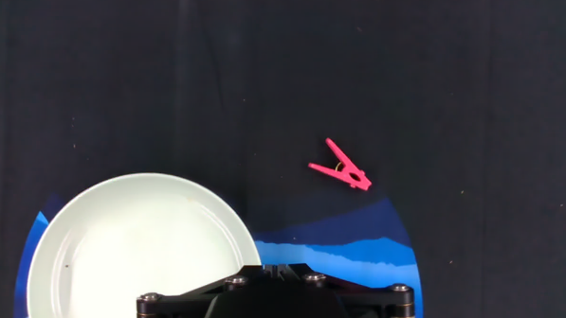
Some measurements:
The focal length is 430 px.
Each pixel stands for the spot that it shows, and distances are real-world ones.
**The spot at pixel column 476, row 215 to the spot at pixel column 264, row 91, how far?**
22.0 cm

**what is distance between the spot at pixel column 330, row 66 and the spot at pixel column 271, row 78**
5.5 cm

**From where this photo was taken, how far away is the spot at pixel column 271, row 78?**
39.4 cm

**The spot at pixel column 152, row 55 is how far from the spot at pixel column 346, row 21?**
18.2 cm

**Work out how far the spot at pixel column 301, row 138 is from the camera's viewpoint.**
39.0 cm

